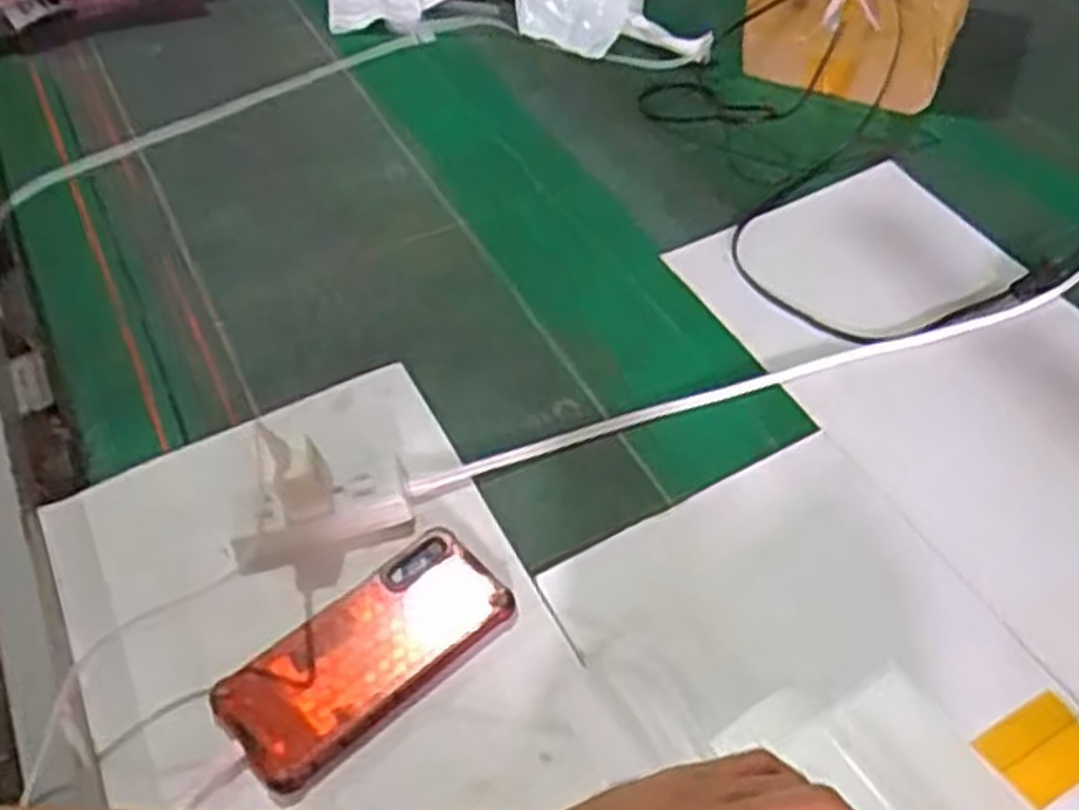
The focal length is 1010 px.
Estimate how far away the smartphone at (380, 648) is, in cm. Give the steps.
Edges: (243, 752), (483, 563)
Actual span across the line of sight ~ 18.2 cm
Span in the image = sqrt((483 - 243)**2 + (752 - 563)**2) = 305 px
Depth = focal length * actual span / span in the image = 1010 * 18.2 / 305 = 60.3 cm
